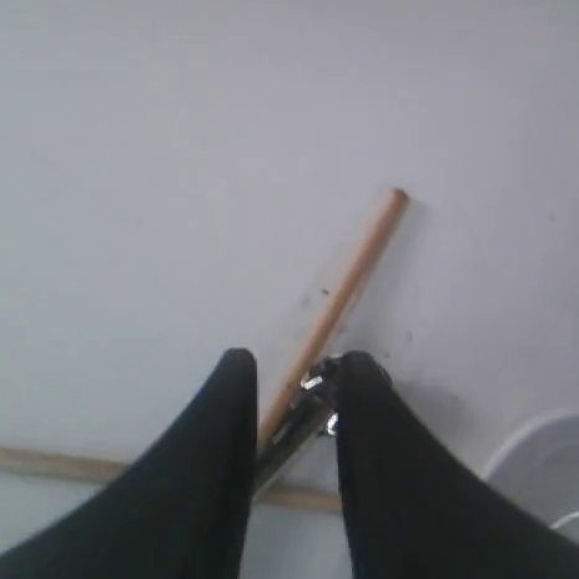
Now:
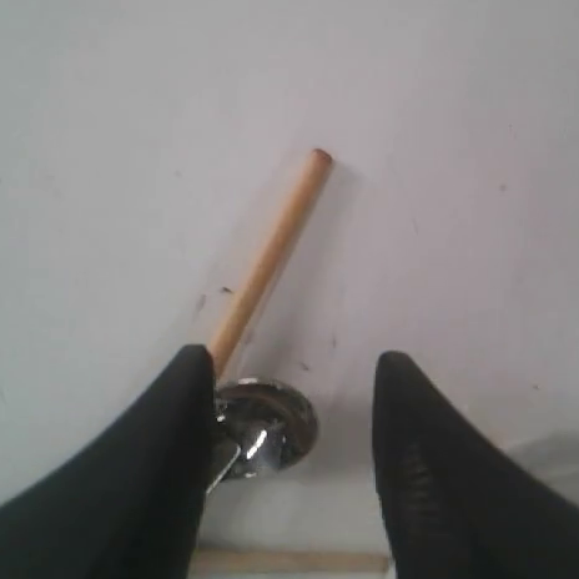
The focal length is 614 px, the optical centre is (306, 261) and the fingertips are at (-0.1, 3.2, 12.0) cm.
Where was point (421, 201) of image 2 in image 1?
[482, 228]
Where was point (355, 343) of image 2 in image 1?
[427, 338]
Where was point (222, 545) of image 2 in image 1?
[317, 489]
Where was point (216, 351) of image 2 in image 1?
[315, 336]
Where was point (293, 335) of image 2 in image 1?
[377, 329]
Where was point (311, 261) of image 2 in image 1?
[391, 273]
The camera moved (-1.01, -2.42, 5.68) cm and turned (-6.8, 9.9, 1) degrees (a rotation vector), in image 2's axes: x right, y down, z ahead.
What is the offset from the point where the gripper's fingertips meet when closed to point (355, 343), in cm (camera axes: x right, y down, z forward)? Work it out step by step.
Match in image 1: (427, 338)
Lens distortion: small
Corrected for the turn = (427, 338) rotated by (6.8, -9.9, -1) degrees = (319, 263)
Disparity in y = 263 − 343 = -80 px
Pixels from centre = 263 − 261 = 2 px
Depth = (focal length × move down − pixels from centre × move ahead) / disparity = (614 × (-2.42) − 2 × 5.68) / (-80) = (-1485.88 − 11.36) / (-80) = -1497.24 / (-80) = 18.7 cm
Right of the camera = (x − centre x) × depth / focal length = (355 − 306) × 18.7 / 614 = 1.5 cm
Down from the camera = (y − centre y) × depth / focal length = (343 − 261) × 18.7 / 614 = 2.5 cm
Offset = (right, down, depth) − fingertips = (1.5, 2.5, 18.7) − (-0.1, 3.2, 12.0) = (1.6, -0.7, 6.7) cm
Is that point where the fingertips would close? no
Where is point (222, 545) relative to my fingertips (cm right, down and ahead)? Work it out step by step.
Match in image 1: (317, 489)
Lens distortion: small
Corrected for the turn = (317, 489) rotated by (6.8, -9.9, -1) degrees = (215, 412)
Disparity in y = 412 − 545 = -133 px
Pixels from centre = 412 − 261 = 151 px
Depth = (focal length × move down − pixels from centre × move ahead) / disparity = (614 × (-2.42) − 151 × 5.68) / (-133) = (-1485.88 − 857.68) / (-133) = -2343.56 / (-133) = 17.6 cm
Right of the camera = (x − centre x) × depth / focal length = (222 − 306) × 17.6 / 614 = -2.4 cm
Down from the camera = (y − centre y) × depth / focal length = (545 − 261) × 17.6 / 614 = 8.1 cm
Offset = (right, down, depth) − fingertips = (-2.4, 8.1, 17.6) − (-0.1, 3.2, 12.0) = (-2.3, 4.9, 5.6) cm
Is that point where the fingertips would close? no
